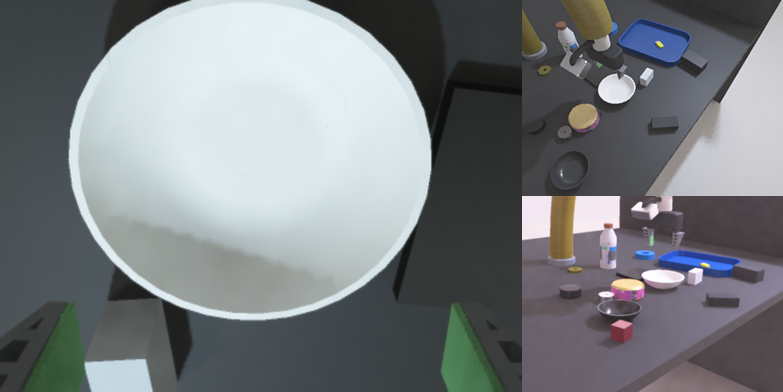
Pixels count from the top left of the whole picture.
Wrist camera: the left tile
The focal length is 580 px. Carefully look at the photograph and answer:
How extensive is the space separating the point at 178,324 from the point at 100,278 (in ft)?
0.134

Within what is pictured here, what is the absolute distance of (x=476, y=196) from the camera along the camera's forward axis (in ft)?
0.723

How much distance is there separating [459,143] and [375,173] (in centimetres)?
3.2

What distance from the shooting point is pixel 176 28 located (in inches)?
7.06

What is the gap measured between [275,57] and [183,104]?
0.124 ft

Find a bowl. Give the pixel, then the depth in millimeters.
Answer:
[250, 155], 219 millimeters

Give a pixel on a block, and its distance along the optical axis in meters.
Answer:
(132,375), 0.228 meters

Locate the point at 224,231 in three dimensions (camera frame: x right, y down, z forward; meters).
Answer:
(-0.014, 0.014, 0.232)

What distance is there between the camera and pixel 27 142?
222 mm

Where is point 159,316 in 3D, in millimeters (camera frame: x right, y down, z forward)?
(-44, 51, 251)

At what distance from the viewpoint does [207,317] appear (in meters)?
0.261

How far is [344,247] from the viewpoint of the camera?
0.222 meters

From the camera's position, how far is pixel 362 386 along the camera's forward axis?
280 mm

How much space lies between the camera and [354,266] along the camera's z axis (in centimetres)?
21.7

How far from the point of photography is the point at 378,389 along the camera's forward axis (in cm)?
28.1
